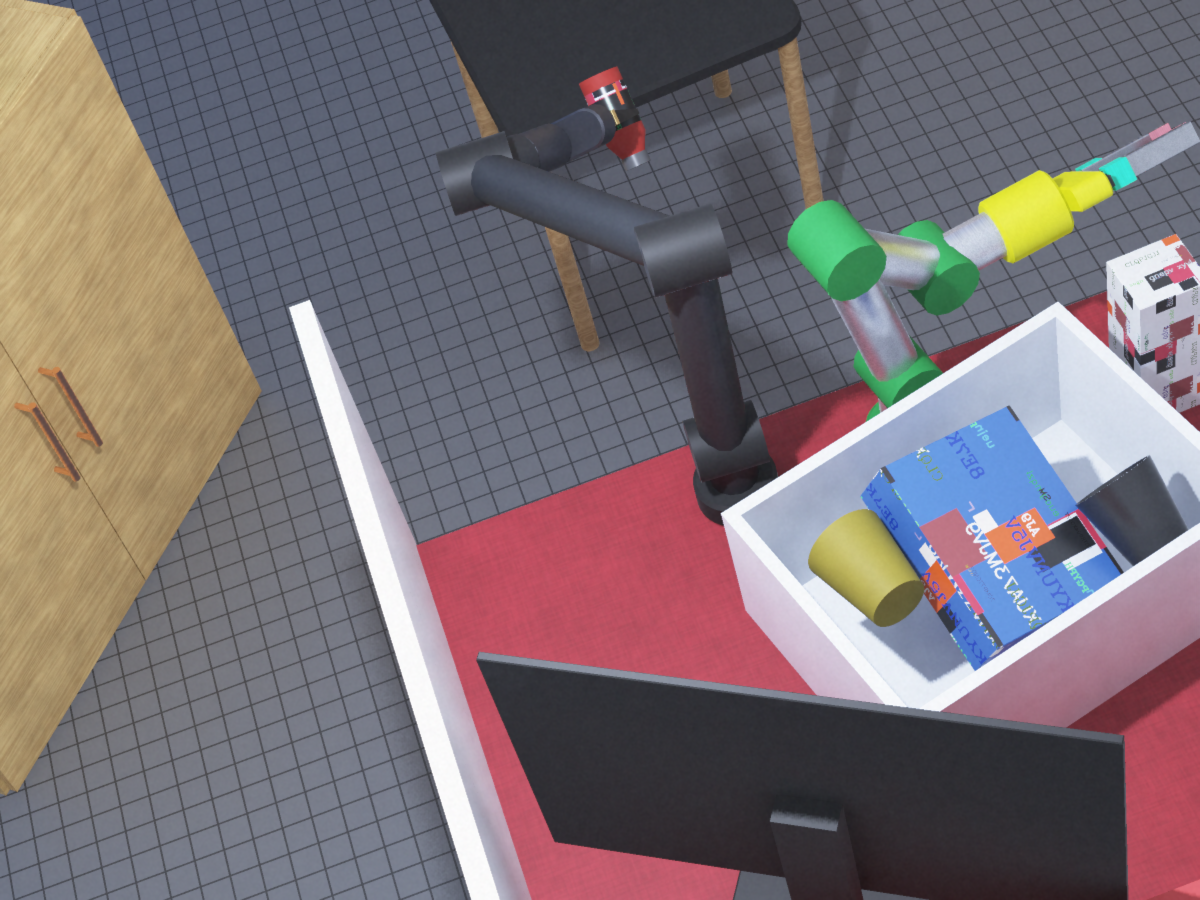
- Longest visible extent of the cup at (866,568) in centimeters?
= 11
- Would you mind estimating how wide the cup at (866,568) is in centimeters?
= 7
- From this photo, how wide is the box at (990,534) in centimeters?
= 17
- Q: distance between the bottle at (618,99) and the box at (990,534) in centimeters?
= 68
